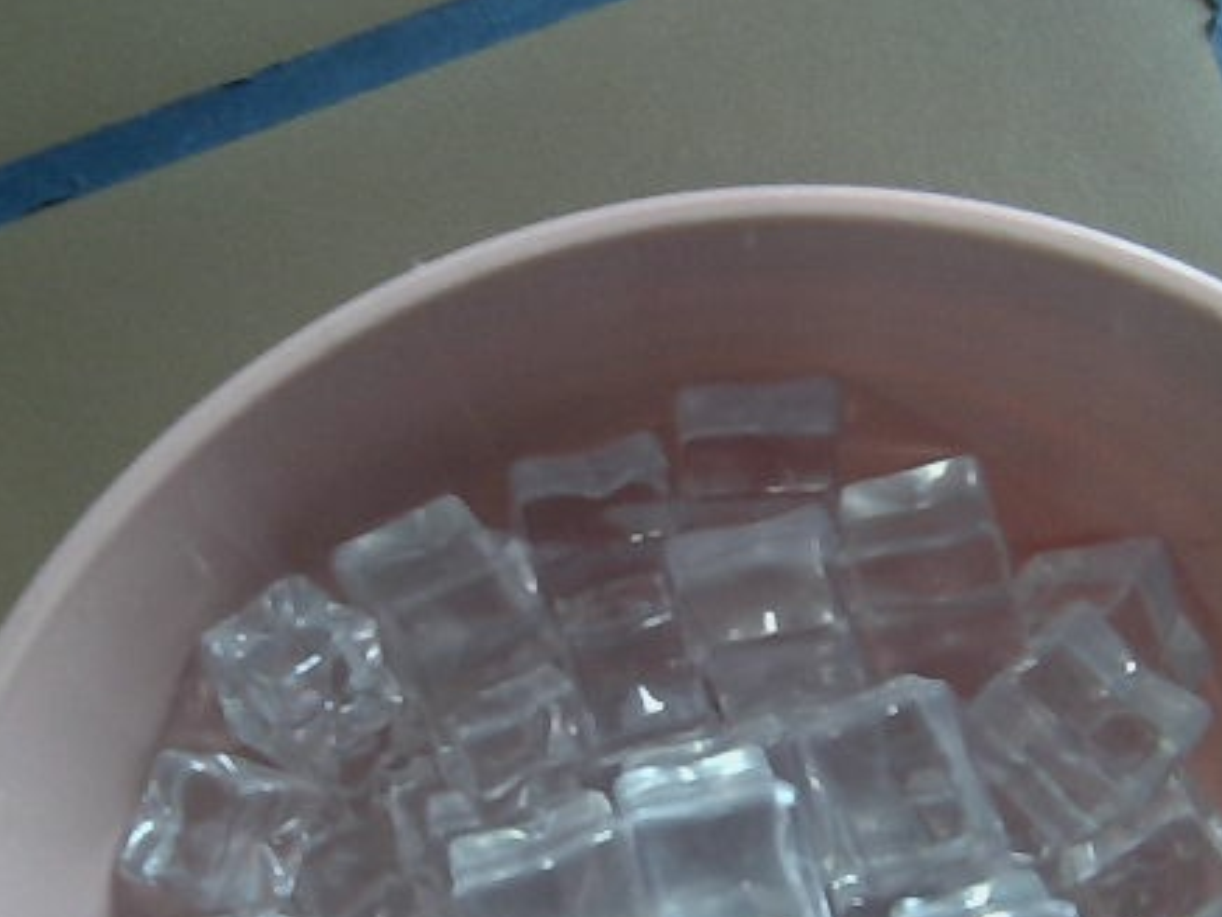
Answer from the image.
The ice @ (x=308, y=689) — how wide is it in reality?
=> Approximately 1.1 in
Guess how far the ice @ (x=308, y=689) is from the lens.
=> Approximately 6.9 in
